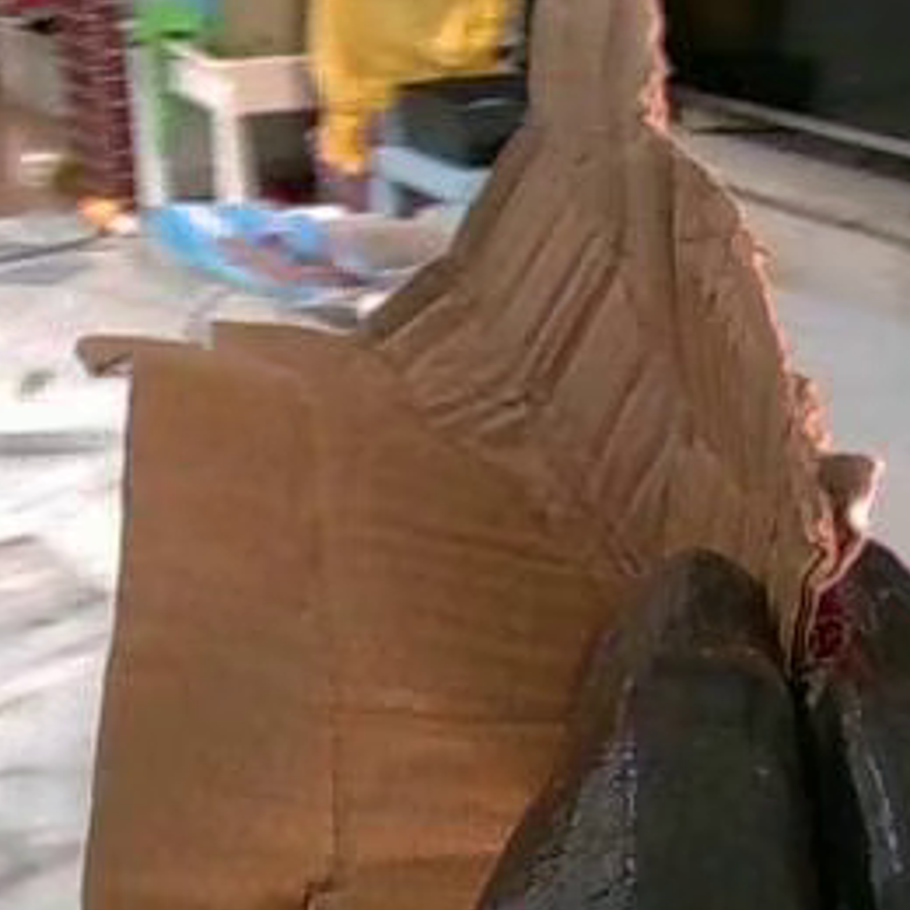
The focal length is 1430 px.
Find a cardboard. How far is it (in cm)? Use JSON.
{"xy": [393, 519], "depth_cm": 15.0}
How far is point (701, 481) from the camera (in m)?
0.128
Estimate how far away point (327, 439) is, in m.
0.157
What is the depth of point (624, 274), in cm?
14.3
